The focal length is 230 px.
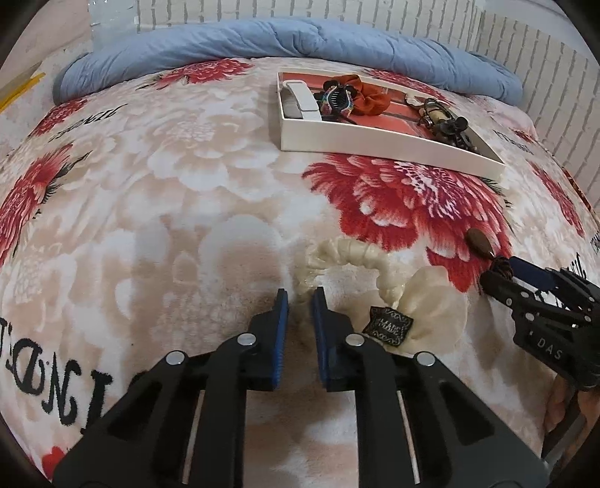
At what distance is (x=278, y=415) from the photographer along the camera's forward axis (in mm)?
88

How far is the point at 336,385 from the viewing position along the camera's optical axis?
66 millimetres

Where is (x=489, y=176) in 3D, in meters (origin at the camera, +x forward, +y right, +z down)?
(0.245, 0.278, -0.092)

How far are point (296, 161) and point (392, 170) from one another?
94 millimetres

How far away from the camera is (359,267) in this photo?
0.14 m

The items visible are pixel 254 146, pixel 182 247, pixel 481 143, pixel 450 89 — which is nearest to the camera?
pixel 182 247

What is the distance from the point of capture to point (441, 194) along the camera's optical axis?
0.20 metres

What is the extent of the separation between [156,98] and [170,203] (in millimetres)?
323

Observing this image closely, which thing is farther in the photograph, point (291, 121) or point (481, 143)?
point (481, 143)

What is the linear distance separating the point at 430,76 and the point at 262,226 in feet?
2.85

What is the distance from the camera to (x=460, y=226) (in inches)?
7.18

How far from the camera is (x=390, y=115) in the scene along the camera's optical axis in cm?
30.9

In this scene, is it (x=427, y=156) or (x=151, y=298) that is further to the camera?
(x=427, y=156)

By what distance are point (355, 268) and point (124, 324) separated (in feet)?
0.49

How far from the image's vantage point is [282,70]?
0.32 meters

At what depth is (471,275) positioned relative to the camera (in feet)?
0.48

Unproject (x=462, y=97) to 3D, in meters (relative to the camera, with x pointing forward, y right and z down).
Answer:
(0.629, 0.654, -0.571)

